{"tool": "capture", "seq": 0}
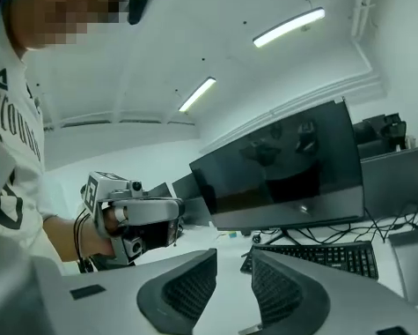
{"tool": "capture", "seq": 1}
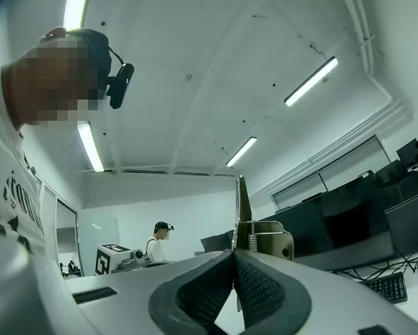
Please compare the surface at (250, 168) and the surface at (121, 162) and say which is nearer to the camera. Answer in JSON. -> {"result": "surface at (121, 162)"}
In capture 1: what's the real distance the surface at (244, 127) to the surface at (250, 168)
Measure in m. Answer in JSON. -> {"result_m": 1.89}
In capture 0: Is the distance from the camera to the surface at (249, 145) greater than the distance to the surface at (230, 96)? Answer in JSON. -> {"result": false}
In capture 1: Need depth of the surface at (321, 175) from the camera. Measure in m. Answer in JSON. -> {"result_m": 2.92}
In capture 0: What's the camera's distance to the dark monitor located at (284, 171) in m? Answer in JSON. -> {"result_m": 0.37}
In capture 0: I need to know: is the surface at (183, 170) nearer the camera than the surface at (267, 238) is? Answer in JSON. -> {"result": false}
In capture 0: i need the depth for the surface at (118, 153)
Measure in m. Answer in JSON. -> {"result_m": 3.26}
